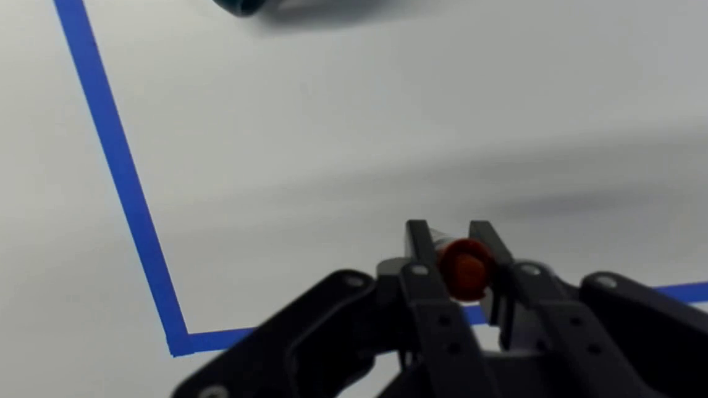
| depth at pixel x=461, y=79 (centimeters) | 36.8 |
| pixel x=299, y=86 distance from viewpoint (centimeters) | 37.7 |
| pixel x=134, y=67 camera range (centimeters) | 37.9 |
